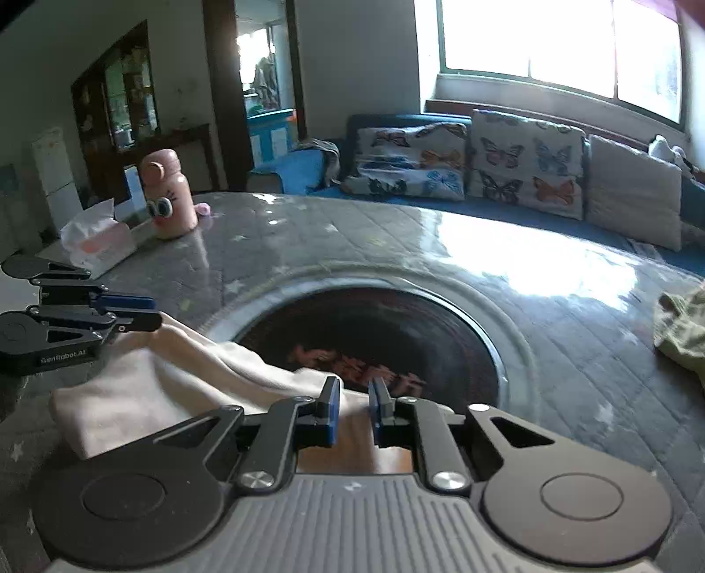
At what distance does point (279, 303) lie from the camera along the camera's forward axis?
1.100 feet

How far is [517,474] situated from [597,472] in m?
0.019

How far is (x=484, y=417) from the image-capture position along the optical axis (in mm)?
80

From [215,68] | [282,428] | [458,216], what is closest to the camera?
[282,428]

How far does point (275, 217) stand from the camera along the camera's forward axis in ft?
1.711

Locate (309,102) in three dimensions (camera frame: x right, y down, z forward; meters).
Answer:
(-0.285, -1.343, 1.862)

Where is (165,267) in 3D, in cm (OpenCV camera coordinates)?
(-27.3, -5.6, 42.1)

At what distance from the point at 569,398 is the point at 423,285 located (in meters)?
0.189

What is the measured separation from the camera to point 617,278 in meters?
0.330

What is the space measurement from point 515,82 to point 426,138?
1078mm

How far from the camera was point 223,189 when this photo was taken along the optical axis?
8.557 ft

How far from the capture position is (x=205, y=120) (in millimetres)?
2222

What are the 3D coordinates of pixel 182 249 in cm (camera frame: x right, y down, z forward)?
(-26.8, -8.8, 46.1)

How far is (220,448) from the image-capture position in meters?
0.067

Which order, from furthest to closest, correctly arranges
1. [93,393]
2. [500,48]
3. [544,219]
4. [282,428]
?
[500,48]
[544,219]
[93,393]
[282,428]

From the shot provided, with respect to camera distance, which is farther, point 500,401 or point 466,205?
point 466,205

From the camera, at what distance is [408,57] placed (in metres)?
1.475

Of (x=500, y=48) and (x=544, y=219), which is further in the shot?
(x=500, y=48)

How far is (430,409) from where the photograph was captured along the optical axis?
8.9cm

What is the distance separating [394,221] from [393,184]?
3.637 ft

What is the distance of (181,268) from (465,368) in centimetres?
38.1

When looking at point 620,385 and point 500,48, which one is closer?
point 620,385

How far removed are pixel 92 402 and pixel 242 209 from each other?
482 mm
